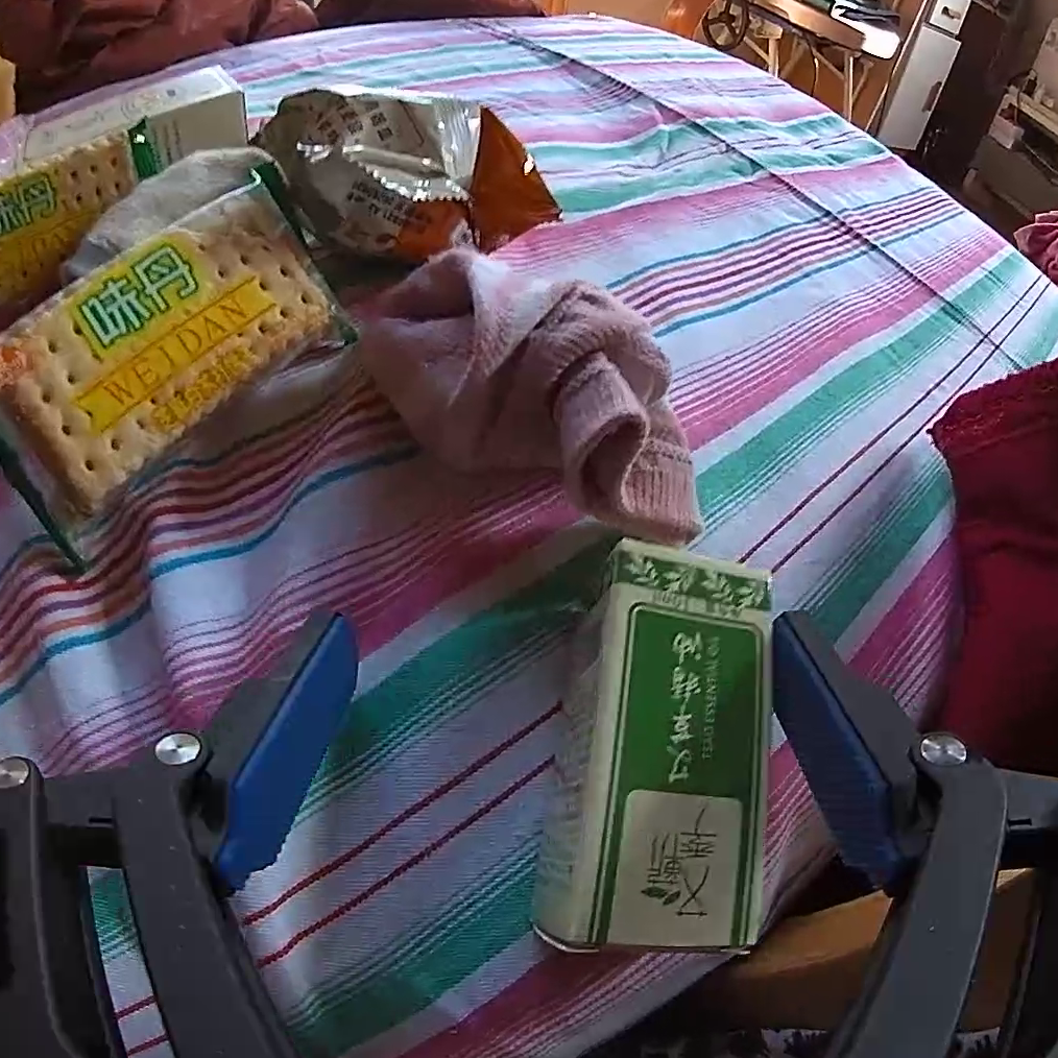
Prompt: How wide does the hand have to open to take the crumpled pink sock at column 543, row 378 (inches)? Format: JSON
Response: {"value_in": 1.8}

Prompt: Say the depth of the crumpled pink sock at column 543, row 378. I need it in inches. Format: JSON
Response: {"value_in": 5.1}

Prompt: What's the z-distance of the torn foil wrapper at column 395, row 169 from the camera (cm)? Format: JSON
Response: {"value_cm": 16.4}

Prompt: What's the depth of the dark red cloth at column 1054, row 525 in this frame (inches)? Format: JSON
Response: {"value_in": 5.3}

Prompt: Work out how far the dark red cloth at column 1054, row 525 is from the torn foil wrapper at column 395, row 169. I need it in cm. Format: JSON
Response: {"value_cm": 20.6}

